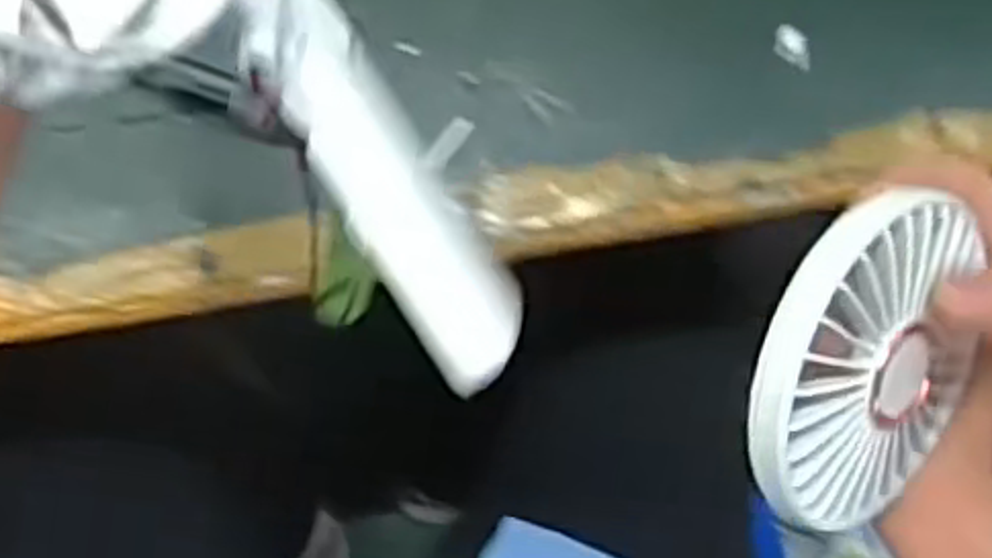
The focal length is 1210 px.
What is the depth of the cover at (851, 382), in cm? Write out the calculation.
Endpoints: (937, 189), (799, 532)
True size ≈ 9.2 cm
Apparent size = √((937 − 799)² + (532 − 189)²) = 370 px
Distance = focal length × true size / apparent size = 1210 × 9.2 / 370 = 30.1 cm
